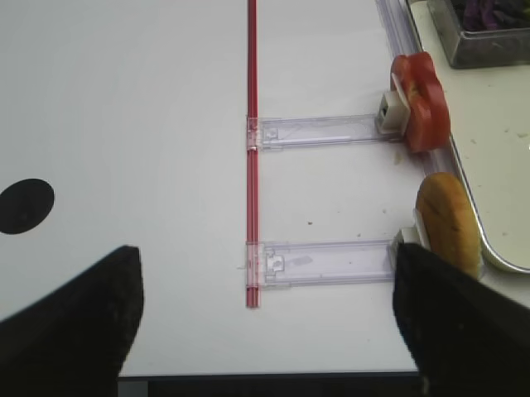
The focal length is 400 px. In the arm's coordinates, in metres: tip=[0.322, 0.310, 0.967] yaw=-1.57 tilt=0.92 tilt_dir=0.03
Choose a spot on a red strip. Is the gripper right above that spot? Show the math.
Red strip: pixel (252, 227)
Spot straight below the gripper: (276, 364)
Offset right in the image ≈ -0.019 m
Offset up in the image ≈ 0.111 m
Image right, in the arm's axes = (cos(yaw), sin(yaw)) = (cos(-1.57), sin(-1.57)) = (0.001, -1.000)
Image up, in the arm's axes = (-sin(yaw), cos(yaw)) = (1.000, 0.001)
Move = offset right × image right + offset up × image up = -0.019 × (0.001, -1.000) + 0.111 × (1.000, 0.001) = (0.111, 0.019) m
Goal = tip + move = (0.322, 0.310) + (0.111, 0.019) = (0.433, 0.329) m
Length of the move = √(0.111² + 0.019²) = 0.113 m
Lined up (within 0.02 m)? 0.113 ≥ 0.02, so no
